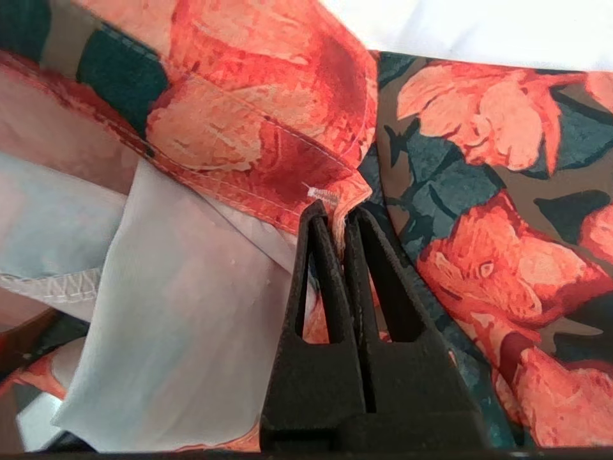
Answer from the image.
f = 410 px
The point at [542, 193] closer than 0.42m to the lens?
yep
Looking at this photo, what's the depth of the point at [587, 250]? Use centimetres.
16.3cm
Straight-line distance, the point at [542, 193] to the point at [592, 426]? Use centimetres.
9.2cm
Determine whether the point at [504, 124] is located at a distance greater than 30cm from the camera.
nope
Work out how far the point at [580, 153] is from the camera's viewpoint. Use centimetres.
16.5cm
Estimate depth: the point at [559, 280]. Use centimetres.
16.8cm
